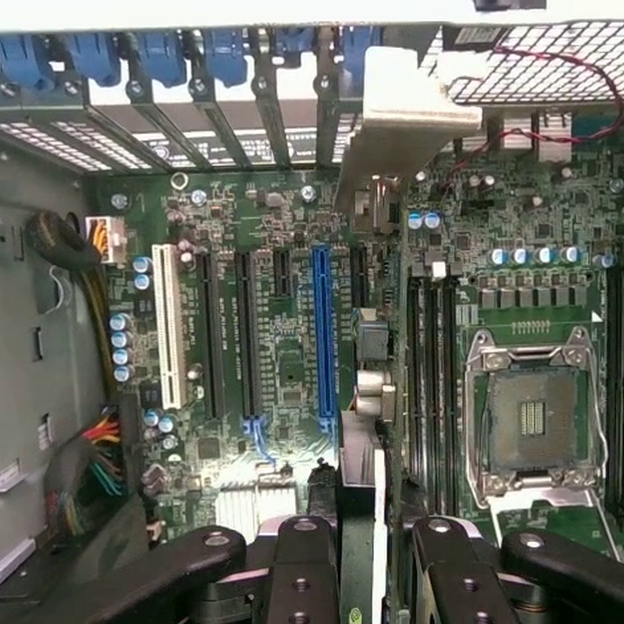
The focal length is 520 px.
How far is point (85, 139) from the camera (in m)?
0.20
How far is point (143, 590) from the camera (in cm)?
8.2
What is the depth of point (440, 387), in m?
0.29
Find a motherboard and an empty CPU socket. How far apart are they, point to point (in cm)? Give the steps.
Motherboard: at (538, 212), depth: about 28.6 cm
Empty CPU socket: at (533, 424), depth: about 29.5 cm
Difference in the image plane: about 11.8 cm
Depth difference = 29.5 - 28.6 = 0.9 cm
Total distance = sqrt(difference in the image plane^2 + depth difference^2) = sqrt(11.8^2 + 0.9^2) = 11.8 cm
